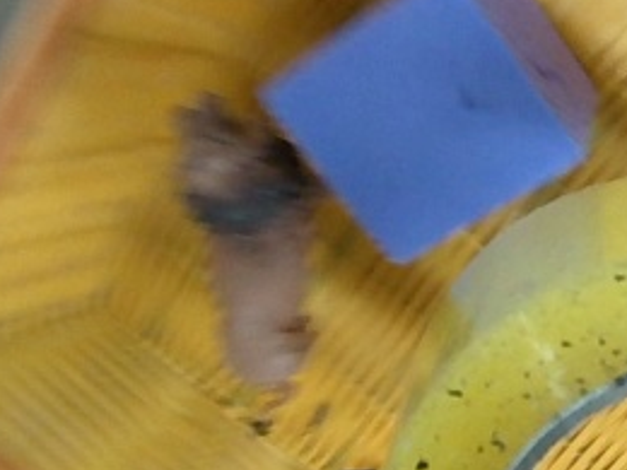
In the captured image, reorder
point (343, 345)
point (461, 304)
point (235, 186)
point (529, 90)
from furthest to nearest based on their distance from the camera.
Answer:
point (343, 345) > point (235, 186) > point (529, 90) > point (461, 304)

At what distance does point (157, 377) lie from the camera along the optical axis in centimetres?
34.8

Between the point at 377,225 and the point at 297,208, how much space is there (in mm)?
27

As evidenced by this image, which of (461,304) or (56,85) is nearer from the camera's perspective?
(461,304)

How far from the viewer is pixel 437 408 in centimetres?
12.8

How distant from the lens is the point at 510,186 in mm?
235

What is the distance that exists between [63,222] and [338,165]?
0.356 feet

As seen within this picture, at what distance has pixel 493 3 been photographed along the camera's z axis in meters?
0.232

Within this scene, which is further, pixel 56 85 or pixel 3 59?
pixel 3 59

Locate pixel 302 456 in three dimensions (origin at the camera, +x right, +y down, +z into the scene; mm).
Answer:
(-3, 80, 349)

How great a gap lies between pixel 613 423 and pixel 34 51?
21.3 centimetres

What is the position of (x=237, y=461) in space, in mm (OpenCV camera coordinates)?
(-25, 79, 342)

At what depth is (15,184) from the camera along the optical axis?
0.286 meters

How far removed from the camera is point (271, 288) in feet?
0.911

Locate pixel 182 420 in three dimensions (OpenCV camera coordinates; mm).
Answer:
(-44, 64, 342)

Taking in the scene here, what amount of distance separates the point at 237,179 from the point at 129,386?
12.0 centimetres

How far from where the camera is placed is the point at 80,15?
0.253 m

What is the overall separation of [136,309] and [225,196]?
0.110 meters

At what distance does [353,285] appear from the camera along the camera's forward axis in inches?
12.74

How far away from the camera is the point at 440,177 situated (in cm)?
24.0

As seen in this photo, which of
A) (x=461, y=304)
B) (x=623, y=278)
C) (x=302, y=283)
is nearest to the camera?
(x=623, y=278)

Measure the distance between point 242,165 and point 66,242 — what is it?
9.8cm

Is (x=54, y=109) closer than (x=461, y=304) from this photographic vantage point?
No
